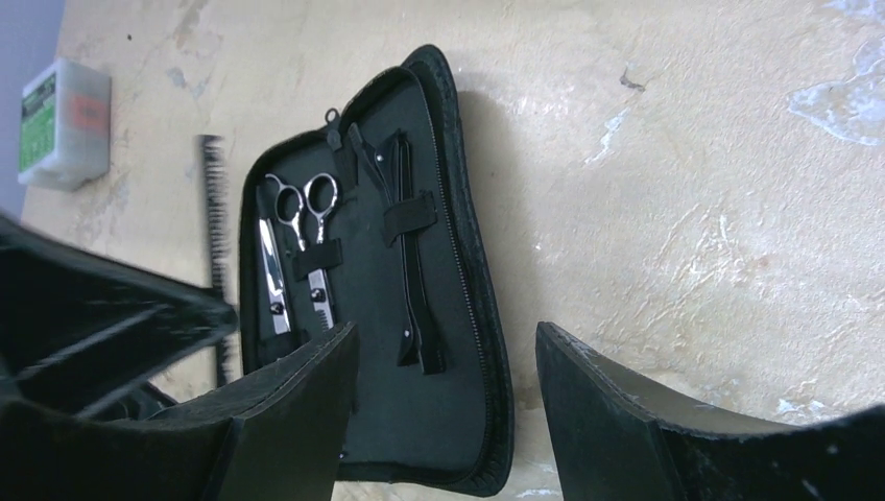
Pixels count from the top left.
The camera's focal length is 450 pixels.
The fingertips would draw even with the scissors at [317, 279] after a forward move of 9.5 cm.
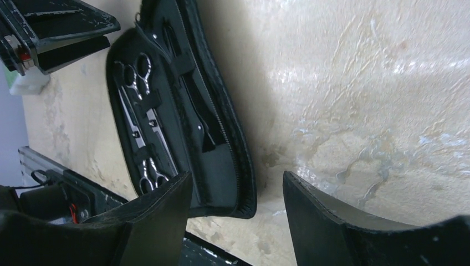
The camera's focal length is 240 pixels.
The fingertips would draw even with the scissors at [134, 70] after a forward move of 15.2 cm.
